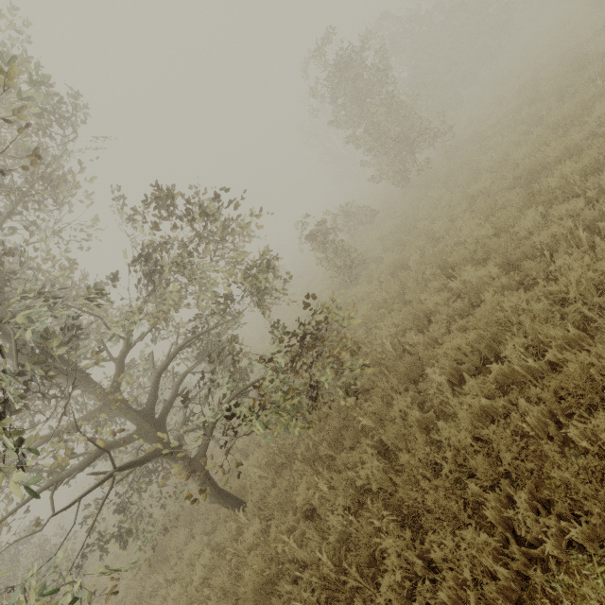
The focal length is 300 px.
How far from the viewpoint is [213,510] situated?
303 inches

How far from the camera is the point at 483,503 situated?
3359mm

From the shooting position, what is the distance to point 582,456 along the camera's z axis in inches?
111

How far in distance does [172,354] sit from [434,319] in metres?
5.27

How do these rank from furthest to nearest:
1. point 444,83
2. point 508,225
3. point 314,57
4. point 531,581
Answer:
point 444,83, point 314,57, point 508,225, point 531,581

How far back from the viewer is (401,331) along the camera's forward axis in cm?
652

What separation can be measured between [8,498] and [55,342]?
3.64 meters

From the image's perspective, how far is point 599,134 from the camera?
6.39 metres

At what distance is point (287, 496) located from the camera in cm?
550

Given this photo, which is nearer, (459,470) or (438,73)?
(459,470)

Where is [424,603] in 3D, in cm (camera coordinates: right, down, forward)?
(127, 311, 313)

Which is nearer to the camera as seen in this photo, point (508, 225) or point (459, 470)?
point (459, 470)

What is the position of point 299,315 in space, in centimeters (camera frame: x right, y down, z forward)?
(-15, 58, 1381)

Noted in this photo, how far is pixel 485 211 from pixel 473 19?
1796cm

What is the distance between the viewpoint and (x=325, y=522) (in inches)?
195

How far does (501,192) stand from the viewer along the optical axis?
25.3ft

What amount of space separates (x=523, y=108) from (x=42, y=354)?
1370 centimetres

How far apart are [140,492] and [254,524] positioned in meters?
4.18

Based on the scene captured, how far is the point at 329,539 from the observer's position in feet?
14.4

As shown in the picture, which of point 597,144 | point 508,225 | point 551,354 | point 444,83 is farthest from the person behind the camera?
point 444,83

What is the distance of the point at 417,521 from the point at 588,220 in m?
5.25

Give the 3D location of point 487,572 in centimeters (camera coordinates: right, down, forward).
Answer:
(171, 249, 279)

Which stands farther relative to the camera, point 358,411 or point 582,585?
point 358,411
